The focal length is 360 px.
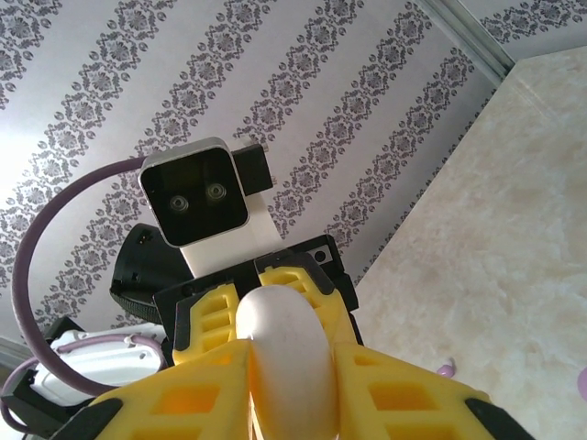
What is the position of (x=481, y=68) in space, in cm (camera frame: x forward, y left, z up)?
(75.4, -39.6, 32.9)

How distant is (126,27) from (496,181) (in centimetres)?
66.8

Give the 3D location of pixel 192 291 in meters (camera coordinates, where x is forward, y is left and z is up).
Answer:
(0.177, 0.050, -0.033)

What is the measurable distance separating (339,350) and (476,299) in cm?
48.2

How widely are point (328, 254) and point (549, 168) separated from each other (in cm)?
47.2

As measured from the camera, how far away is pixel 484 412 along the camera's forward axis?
0.06 metres

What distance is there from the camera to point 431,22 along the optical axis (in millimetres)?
711

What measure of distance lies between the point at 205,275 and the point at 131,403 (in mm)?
118

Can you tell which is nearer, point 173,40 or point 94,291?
point 173,40

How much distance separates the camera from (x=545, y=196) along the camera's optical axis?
487 mm

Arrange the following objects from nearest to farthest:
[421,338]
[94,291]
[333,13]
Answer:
[421,338]
[333,13]
[94,291]

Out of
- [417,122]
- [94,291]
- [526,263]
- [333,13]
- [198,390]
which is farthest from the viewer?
[417,122]

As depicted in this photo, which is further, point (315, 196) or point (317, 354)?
point (315, 196)

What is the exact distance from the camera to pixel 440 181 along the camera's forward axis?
704 mm

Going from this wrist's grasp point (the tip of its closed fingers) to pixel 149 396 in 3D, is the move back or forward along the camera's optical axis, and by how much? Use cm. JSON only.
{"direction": "back", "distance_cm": 2.8}

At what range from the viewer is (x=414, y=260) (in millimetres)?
648

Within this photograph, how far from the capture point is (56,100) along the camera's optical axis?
0.61 metres

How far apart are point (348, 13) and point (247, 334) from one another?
2.398 ft

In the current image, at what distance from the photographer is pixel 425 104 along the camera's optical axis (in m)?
0.75

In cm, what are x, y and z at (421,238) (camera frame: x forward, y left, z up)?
(66.2, -23.4, -2.7)

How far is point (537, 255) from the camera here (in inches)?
17.81

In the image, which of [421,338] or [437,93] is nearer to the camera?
[421,338]

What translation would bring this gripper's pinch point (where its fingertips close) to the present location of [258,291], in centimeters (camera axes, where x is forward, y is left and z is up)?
(0.7, 1.1, 1.7)

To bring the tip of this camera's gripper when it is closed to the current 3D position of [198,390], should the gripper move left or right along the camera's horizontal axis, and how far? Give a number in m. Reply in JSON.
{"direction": "left", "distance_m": 0.019}

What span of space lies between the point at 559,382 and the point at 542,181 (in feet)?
0.90

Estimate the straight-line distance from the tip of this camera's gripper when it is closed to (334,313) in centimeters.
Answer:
3.3

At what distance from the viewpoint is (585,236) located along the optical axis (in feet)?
1.36
